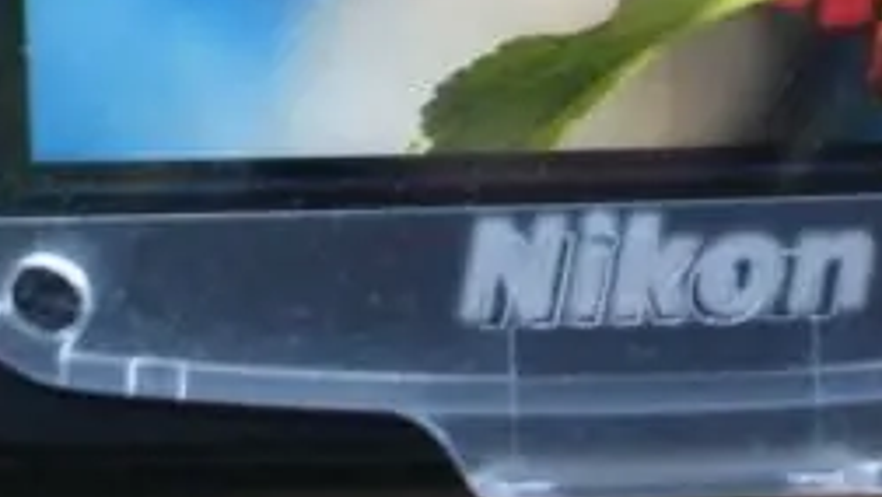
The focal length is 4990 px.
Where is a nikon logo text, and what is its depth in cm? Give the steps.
Pixel: (656, 274)
Opposite edges: (467, 274), (869, 274)
Apparent size = 869 - 467 = 402 px
Real size ≈ 1.6 cm
Distance from the camera = focal length * real size / apparent size = 4990 * 1.6 / 402 = 19.9 cm
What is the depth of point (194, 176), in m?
0.201
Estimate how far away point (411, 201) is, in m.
0.201
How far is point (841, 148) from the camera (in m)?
0.202
